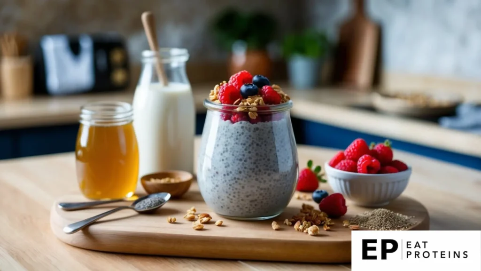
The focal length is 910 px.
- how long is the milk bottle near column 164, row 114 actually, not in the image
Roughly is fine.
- I'd say 14 cm.
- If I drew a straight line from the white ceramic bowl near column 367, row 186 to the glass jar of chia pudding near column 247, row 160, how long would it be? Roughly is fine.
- roughly 13 cm
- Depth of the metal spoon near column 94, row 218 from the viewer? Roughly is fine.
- Roughly 88 cm from the viewpoint.
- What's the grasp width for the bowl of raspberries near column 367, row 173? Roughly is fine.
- Around 9 cm across.
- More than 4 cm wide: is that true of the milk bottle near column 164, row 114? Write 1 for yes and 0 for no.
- 1
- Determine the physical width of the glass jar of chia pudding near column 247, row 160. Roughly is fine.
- Approximately 10 cm.
